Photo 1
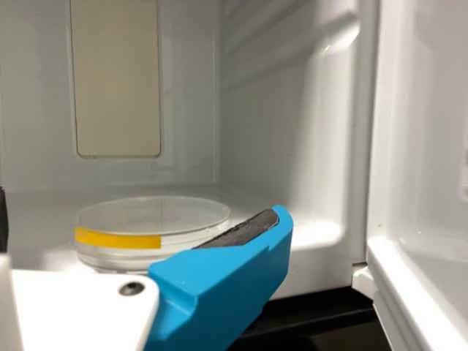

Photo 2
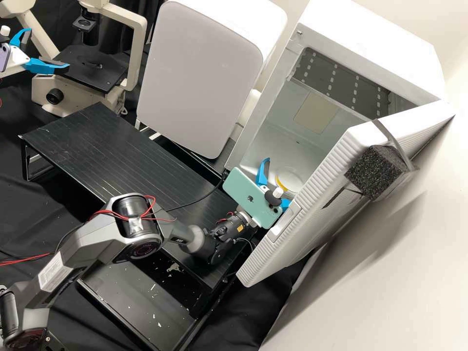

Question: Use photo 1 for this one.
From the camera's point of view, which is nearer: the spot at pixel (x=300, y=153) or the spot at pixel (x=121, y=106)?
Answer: The spot at pixel (x=300, y=153)

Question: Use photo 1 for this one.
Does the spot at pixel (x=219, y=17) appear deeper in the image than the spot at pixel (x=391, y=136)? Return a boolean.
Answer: True

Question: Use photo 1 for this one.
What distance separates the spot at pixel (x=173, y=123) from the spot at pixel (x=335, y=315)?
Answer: 11.4 inches

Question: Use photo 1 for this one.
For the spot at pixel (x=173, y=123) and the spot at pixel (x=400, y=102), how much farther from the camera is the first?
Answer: 8.8 inches

